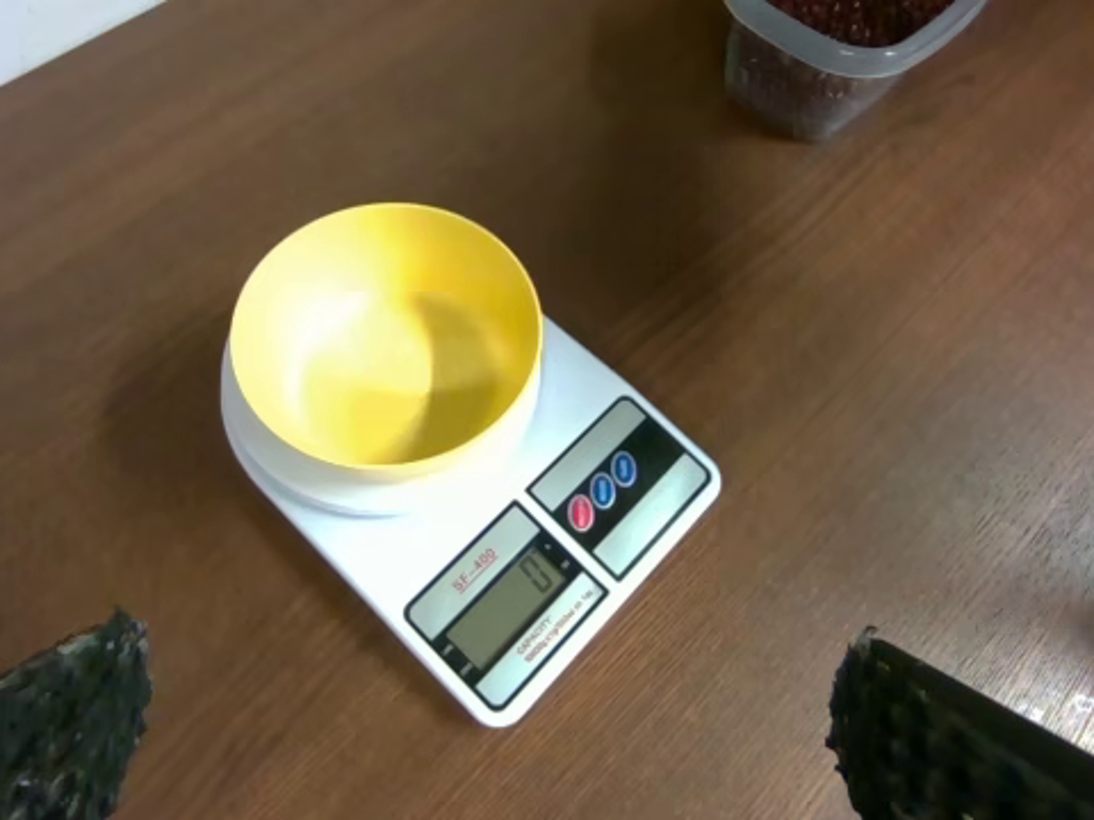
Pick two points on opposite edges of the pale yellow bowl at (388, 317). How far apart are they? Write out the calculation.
Actual span ≈ 12.1 cm
Edges: (231, 341), (541, 341)
Span in pixels = 541 - 231 = 310 px
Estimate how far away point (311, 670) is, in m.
0.308
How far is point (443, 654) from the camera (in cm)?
29.5
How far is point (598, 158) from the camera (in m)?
0.441
